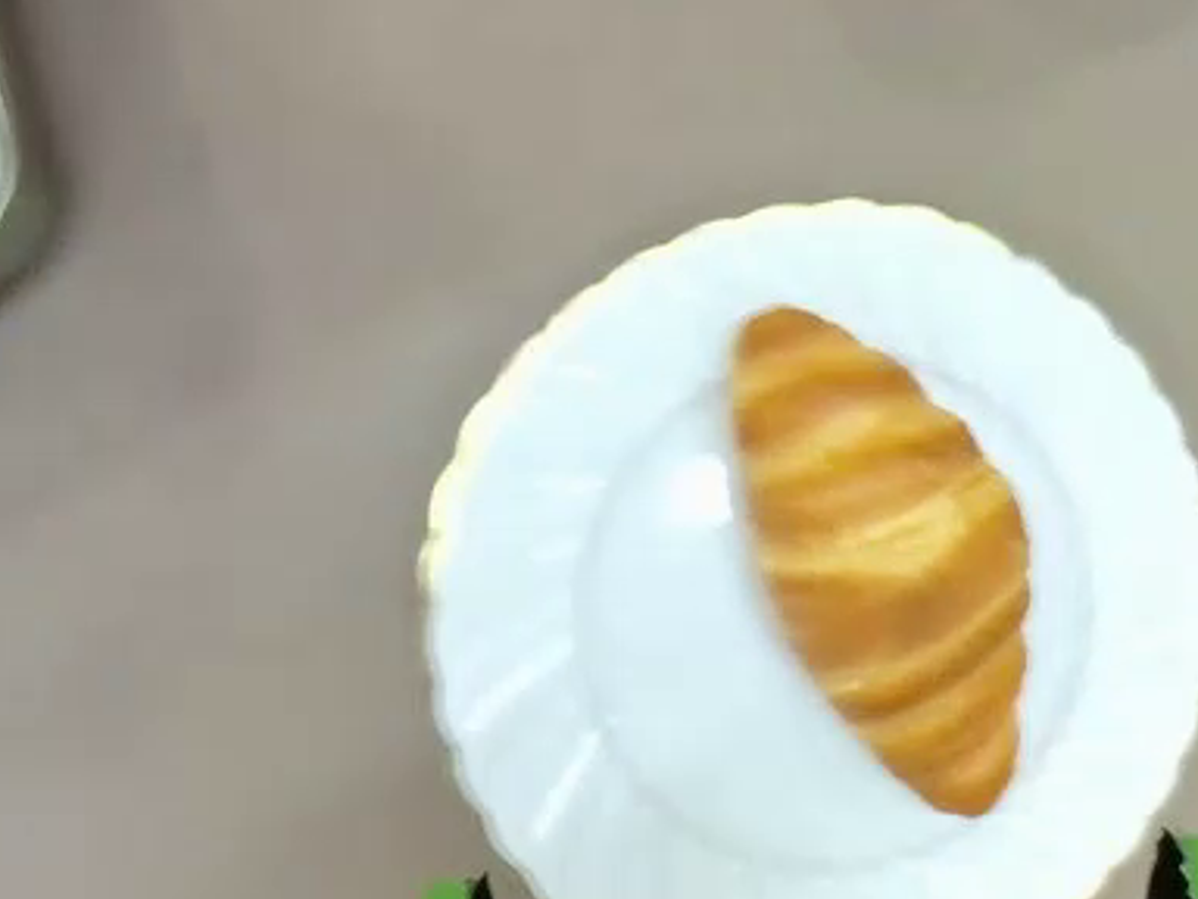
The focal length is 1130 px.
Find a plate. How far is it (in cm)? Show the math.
Position in the image: (675, 785)
Endpoints: (538, 892), (1107, 323)
Span in the image = √((1107 - 538)² + (892 - 323)²) = 805 px
Physical span ≈ 22.8 cm
Distance from the camera = focal length × physical span / span in the image = 1130 × 22.8 / 805 = 32.0 cm
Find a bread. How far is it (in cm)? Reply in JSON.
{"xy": [890, 525], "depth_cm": 27.2}
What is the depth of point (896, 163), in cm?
31.1
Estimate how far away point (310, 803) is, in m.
0.30
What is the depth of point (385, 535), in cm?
30.1
